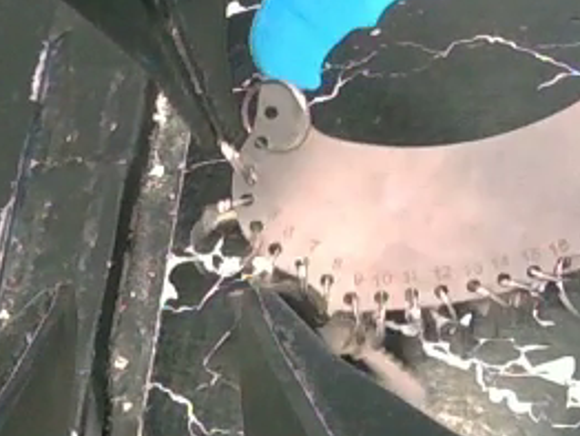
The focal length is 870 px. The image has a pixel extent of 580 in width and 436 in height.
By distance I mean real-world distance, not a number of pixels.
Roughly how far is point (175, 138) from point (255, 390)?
0.269 meters

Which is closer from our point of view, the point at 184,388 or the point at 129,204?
the point at 184,388

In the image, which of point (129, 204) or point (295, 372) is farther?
point (129, 204)

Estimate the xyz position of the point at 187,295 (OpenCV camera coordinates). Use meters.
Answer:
(-0.043, 0.032, 0.359)

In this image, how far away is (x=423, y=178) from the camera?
314mm

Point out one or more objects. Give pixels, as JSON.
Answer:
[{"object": "keyring", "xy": [496, 198]}]

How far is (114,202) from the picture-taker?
393 mm

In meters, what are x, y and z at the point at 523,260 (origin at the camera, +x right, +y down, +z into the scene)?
(0.075, 0.013, 0.296)

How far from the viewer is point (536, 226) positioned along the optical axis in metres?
0.297

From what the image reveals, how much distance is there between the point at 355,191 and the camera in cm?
32.1

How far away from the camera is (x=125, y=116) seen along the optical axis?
15.93 inches

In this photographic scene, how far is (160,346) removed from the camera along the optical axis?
1.173 ft

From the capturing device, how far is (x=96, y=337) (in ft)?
1.240

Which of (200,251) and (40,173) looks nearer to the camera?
(200,251)

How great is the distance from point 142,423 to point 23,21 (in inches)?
8.95

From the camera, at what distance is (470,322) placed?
30.9cm

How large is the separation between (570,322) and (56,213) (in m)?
0.231
